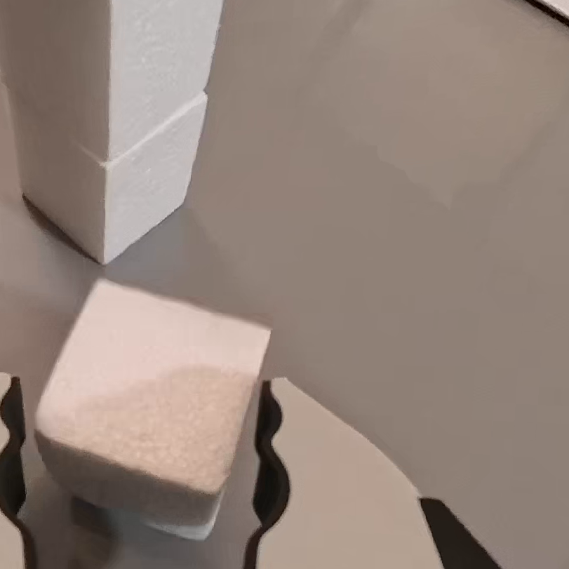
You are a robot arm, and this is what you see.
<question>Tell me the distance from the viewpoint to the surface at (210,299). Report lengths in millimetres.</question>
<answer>The surface at (210,299) sits about 219 mm away.</answer>
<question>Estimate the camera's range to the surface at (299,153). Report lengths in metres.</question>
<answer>Close to 0.275 m.</answer>
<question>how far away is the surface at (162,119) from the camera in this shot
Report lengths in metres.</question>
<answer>Maybe 0.189 m.</answer>
